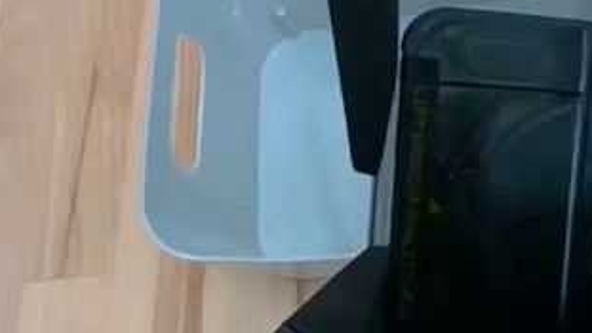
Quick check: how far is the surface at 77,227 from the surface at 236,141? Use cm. 10
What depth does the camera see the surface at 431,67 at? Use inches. 3
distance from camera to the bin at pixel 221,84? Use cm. 28
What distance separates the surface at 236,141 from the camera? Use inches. 11
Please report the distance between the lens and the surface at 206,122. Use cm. 26
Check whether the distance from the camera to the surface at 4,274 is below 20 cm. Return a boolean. False
